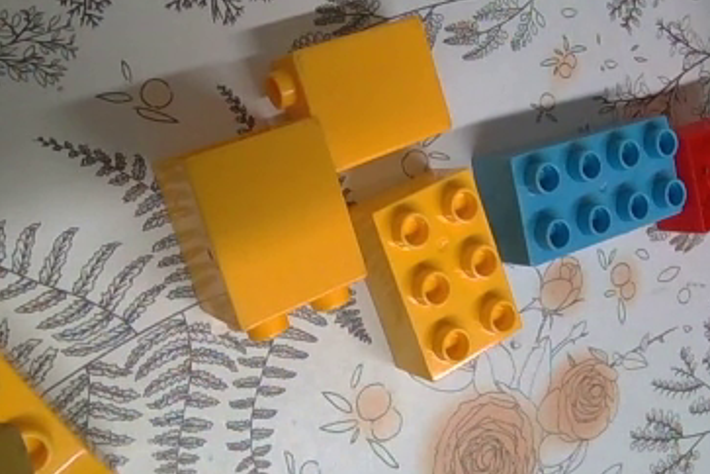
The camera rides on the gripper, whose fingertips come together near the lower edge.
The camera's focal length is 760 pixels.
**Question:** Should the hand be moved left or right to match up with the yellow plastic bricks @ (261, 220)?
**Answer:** left

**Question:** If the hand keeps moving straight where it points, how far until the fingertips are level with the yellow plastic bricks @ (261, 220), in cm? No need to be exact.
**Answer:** 7

